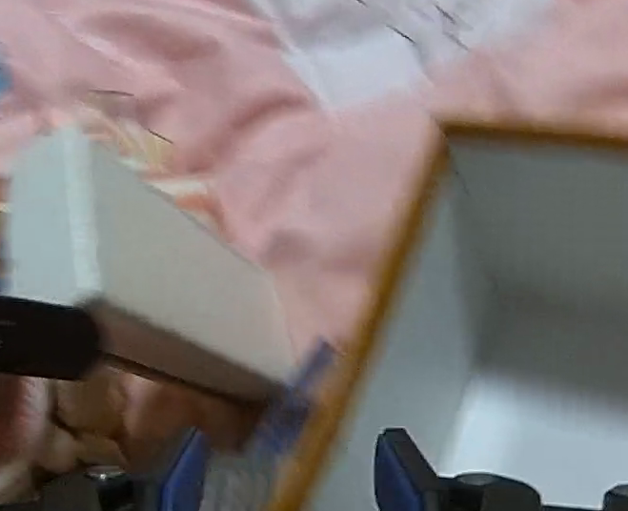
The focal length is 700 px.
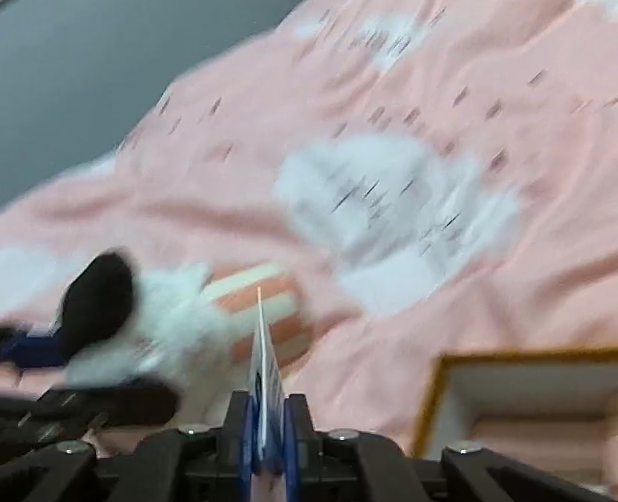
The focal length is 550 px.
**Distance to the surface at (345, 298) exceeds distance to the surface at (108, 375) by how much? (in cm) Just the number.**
26

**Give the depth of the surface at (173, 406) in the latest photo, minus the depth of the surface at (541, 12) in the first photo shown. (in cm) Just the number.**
-19

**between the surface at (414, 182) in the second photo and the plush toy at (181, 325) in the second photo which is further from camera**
surface at (414, 182) in the second photo

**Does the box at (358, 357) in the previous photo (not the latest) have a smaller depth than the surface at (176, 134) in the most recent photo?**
yes

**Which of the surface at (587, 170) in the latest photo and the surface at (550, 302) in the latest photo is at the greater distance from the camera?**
surface at (587, 170) in the latest photo

